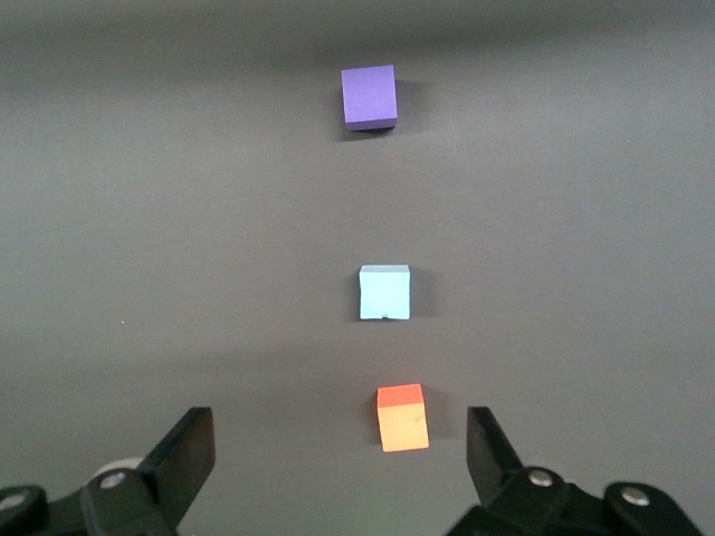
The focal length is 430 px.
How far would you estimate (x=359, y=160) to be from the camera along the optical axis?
22.22 inches

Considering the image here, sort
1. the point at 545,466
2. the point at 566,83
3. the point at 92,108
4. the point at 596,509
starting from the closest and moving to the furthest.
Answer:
the point at 596,509
the point at 566,83
the point at 92,108
the point at 545,466

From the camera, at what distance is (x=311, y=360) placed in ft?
2.00

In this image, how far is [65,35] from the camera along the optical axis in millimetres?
561

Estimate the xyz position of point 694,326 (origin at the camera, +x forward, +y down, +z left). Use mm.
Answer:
(573, 76, -447)

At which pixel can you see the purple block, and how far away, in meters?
[369,97], 0.502 meters

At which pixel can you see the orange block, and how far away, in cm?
(402, 418), 55.1 cm

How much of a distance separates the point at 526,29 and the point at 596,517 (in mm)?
579

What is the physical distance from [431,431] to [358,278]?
9.62 inches

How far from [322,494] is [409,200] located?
0.45 m

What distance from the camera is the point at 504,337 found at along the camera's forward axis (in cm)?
58.9

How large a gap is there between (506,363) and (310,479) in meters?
0.33

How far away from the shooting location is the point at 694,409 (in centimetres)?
58.9

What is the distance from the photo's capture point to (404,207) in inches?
22.45

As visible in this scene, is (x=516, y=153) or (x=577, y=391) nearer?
(x=516, y=153)

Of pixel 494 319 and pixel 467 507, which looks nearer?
pixel 494 319

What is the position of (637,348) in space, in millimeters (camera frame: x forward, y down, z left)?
(581, 108, -376)

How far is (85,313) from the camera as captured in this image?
61.7 cm

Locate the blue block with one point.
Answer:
[384, 293]

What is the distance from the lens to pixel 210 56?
1.821 feet
